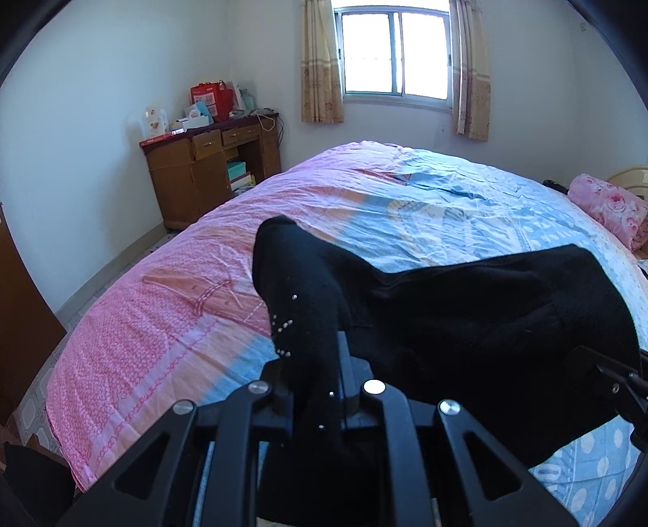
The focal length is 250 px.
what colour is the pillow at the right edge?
pink
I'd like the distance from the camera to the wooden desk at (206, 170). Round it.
1.5 m
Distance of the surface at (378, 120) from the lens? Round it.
1.8 m
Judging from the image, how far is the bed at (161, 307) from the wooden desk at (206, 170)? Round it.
1.5 m
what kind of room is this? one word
bedroom
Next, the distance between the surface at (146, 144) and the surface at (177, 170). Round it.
0.4 m
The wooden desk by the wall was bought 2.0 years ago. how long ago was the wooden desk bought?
The wooden desk was bought 2.0 years ago.
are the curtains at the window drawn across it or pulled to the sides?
pulled to the sides
